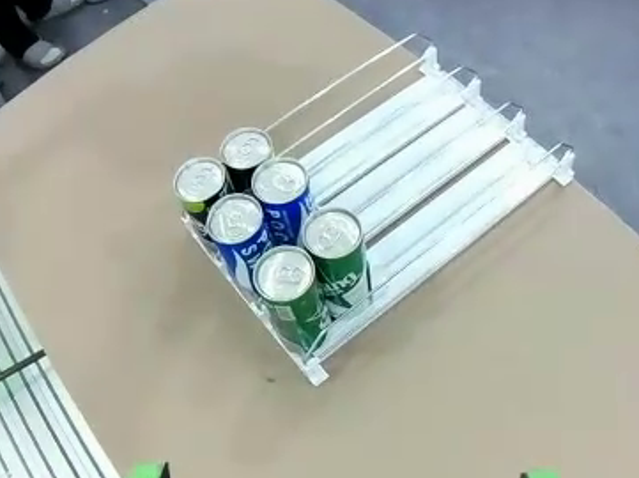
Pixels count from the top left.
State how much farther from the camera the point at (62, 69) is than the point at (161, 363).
26.3cm
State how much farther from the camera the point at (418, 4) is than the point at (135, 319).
146.3cm
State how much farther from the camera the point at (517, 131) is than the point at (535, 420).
16.2cm
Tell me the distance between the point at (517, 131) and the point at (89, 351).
55.9cm
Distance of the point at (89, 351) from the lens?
67.5cm
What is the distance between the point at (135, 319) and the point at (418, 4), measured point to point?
181.7cm
